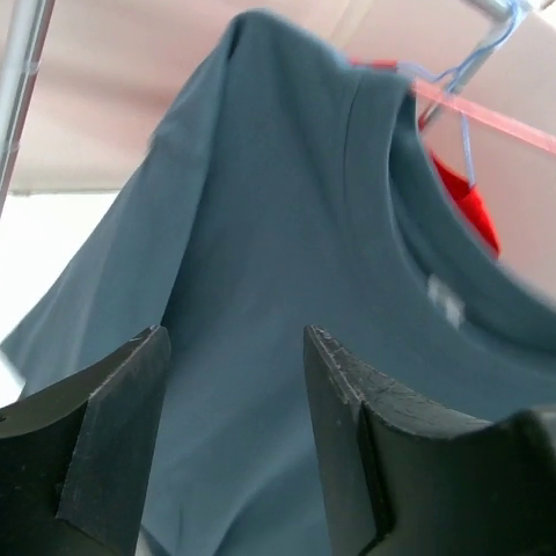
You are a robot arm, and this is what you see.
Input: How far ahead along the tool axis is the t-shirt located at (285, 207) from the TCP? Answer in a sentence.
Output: Moving straight along its axis, the tool tip reaches the level of the t-shirt located at (285, 207) after 111 millimeters.
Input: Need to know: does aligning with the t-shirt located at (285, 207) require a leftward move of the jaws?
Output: No
